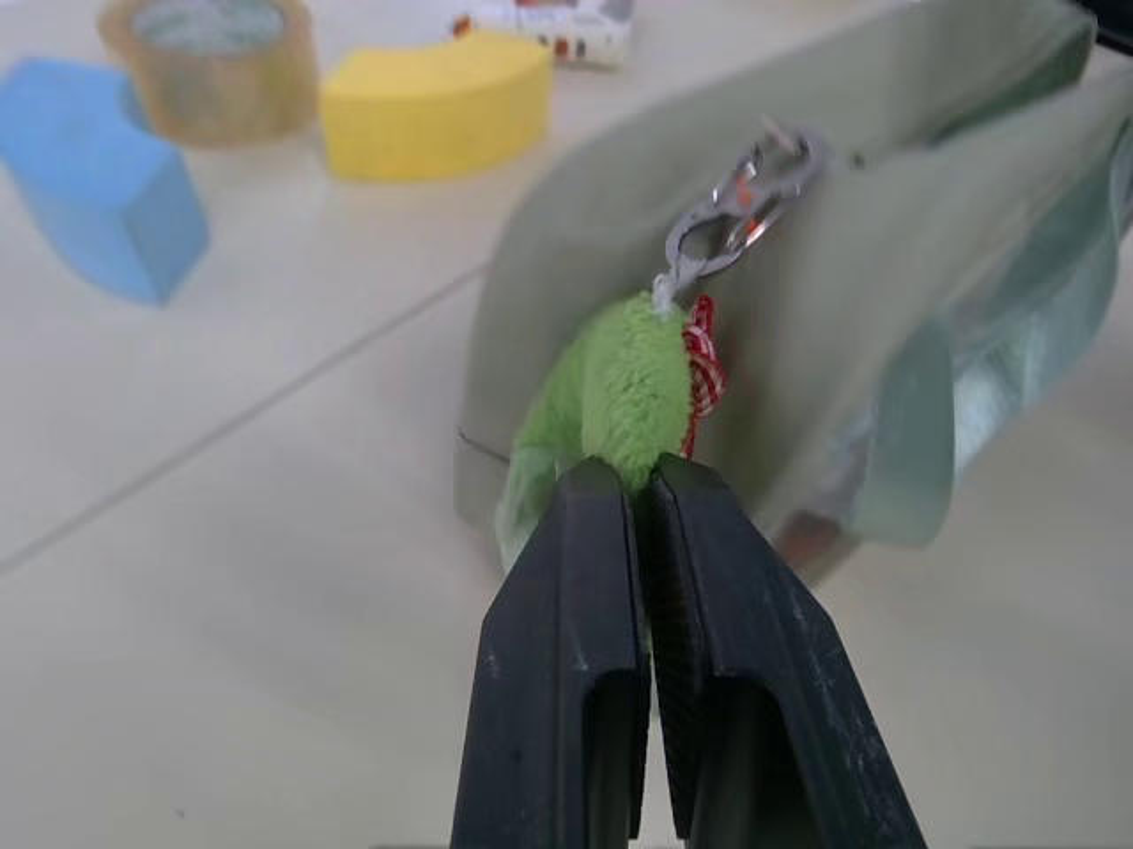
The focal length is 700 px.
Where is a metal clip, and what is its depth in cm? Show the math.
Location: (756, 193)
Edge pixels: (717, 186), (767, 228)
Span in pixels = √((767 − 717)² + (228 − 186)²) = 65 px
Physical span ≈ 1.1 cm
Depth = focal length × physical span ÷ span in pixels = 700 × 1.1 ÷ 65 = 11.8 cm
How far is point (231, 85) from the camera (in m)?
0.346
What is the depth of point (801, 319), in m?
0.114
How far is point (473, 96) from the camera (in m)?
0.343
